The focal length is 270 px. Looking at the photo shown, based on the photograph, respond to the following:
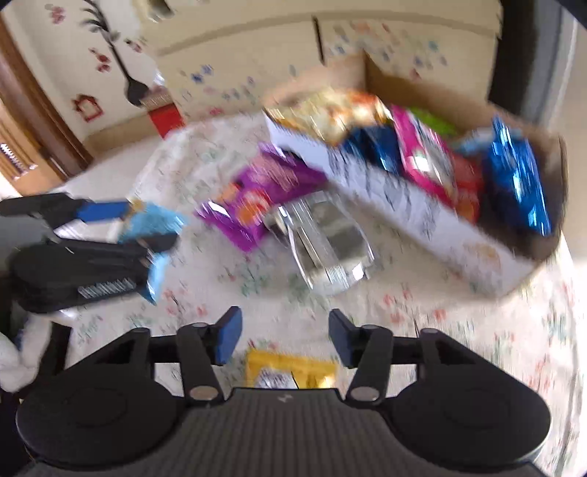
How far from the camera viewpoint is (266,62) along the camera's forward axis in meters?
0.332

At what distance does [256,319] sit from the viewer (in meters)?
0.219

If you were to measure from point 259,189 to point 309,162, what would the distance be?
56 mm

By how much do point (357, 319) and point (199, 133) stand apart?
0.377m

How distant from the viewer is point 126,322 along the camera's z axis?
240 millimetres

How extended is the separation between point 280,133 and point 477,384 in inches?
10.31

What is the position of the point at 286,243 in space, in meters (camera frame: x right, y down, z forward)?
(0.002, -0.007, 0.252)

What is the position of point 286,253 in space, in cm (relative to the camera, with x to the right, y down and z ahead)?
(0.2, 0.2, 24.6)

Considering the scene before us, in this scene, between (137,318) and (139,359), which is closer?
(139,359)

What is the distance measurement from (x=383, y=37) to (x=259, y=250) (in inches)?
12.95

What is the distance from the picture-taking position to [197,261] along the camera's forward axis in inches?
10.35

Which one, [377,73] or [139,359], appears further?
[377,73]

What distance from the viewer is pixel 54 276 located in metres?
0.097

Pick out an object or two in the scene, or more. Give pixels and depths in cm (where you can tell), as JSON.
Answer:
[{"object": "floral tablecloth", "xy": [458, 330], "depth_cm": 17.4}, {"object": "yellow snack packet", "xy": [290, 368]}]

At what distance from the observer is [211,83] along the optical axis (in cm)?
37.2

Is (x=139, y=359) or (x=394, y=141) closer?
(x=139, y=359)

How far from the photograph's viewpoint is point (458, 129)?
0.275 metres

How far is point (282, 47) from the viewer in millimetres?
309
